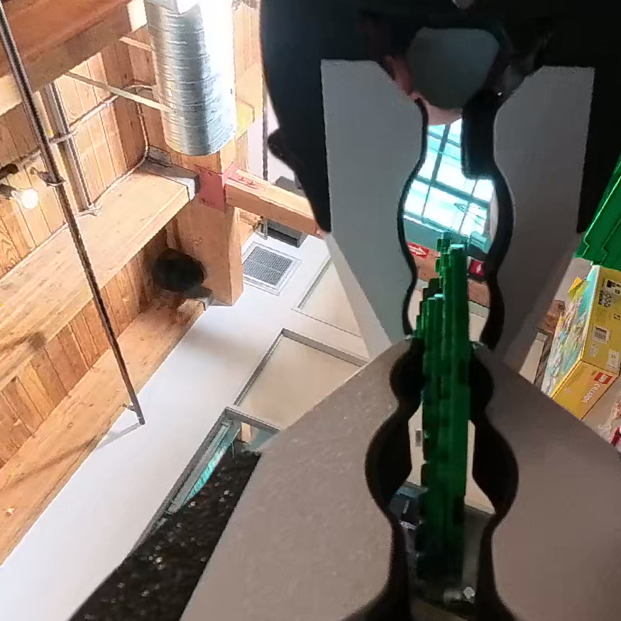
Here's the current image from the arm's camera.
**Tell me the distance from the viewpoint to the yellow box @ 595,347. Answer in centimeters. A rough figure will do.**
76 cm

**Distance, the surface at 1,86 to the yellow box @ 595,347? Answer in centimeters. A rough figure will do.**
284 cm

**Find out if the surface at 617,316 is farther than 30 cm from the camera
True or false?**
true

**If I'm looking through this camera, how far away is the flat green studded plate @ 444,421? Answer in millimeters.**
103 mm

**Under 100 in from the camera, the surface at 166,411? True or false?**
false

